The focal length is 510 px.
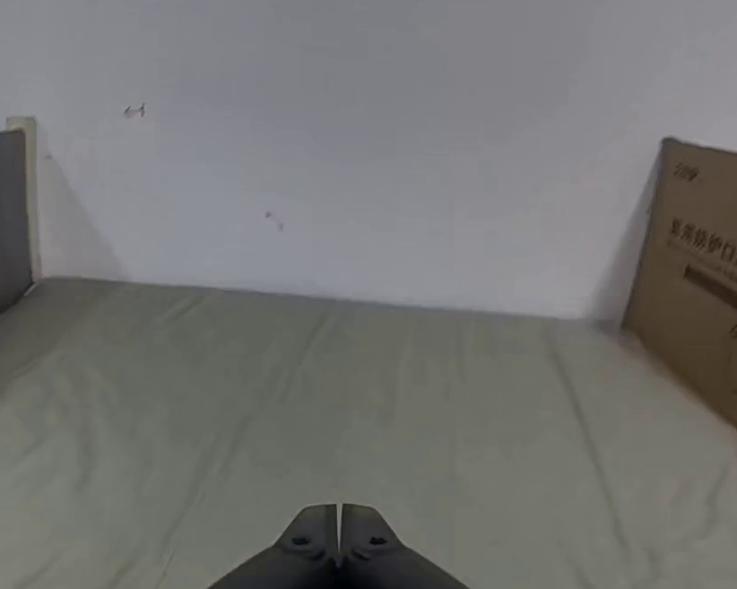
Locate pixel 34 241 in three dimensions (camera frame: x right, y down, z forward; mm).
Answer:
(-783, -125, 1026)

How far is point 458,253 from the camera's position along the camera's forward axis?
1.16 metres

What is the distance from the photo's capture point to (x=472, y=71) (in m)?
1.02

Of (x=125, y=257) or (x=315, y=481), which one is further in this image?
(x=125, y=257)

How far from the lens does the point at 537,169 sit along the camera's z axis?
1.11 m

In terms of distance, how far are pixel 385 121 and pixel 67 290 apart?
796 millimetres

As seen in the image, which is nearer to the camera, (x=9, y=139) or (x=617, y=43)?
(x=9, y=139)

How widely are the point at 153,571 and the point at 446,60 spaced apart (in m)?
1.04

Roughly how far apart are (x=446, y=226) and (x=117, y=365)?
0.74m

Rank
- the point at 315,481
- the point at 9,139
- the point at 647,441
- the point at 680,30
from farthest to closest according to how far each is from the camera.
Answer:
the point at 680,30 > the point at 9,139 > the point at 647,441 > the point at 315,481

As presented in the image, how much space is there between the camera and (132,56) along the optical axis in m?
0.94

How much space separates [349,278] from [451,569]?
0.77 meters

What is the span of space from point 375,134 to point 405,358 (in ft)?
1.57

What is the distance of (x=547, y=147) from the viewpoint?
1.09 m

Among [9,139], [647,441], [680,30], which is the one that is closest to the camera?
[647,441]

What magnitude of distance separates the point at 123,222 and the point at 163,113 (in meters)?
0.27

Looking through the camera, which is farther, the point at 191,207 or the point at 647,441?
the point at 191,207

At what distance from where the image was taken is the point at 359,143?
1.06 metres

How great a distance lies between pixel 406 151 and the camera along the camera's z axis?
1070mm

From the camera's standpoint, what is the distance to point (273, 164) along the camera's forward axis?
1056mm

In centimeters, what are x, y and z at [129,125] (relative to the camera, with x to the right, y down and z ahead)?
(-51.8, -36.9, 99.2)

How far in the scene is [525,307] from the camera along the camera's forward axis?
4.021 ft

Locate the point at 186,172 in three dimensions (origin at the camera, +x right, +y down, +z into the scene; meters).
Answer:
(-0.396, -0.267, 1.043)
